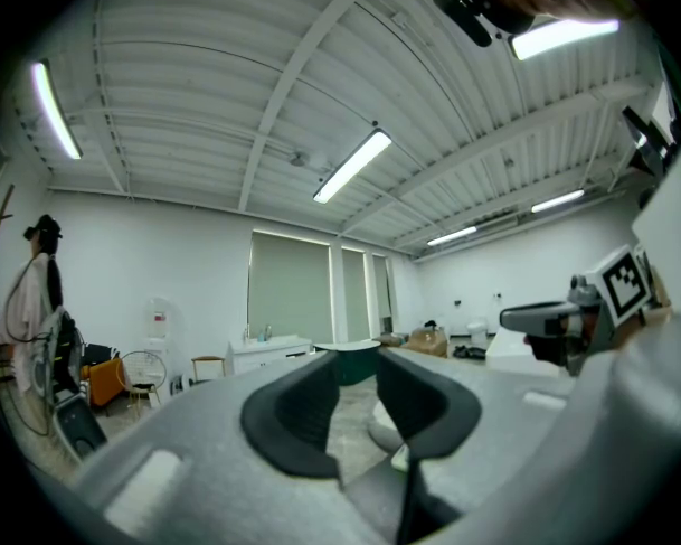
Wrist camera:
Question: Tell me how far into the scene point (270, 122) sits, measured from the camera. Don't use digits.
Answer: One hundred eight centimetres.

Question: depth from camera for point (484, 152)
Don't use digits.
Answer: One hundred twenty-three centimetres.

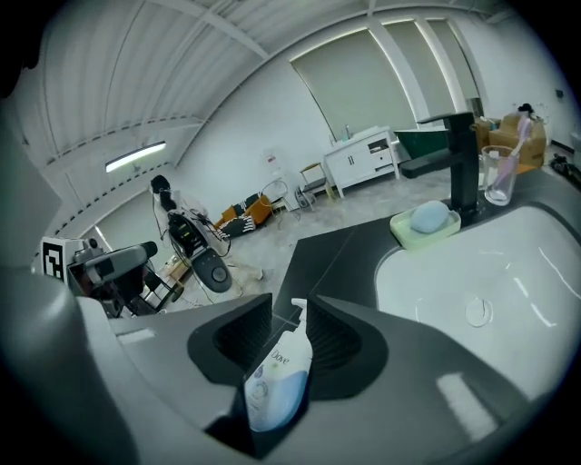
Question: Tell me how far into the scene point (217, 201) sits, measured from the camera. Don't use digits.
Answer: Three hundred fifty-five centimetres.

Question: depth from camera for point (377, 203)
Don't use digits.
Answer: One hundred fifty centimetres.

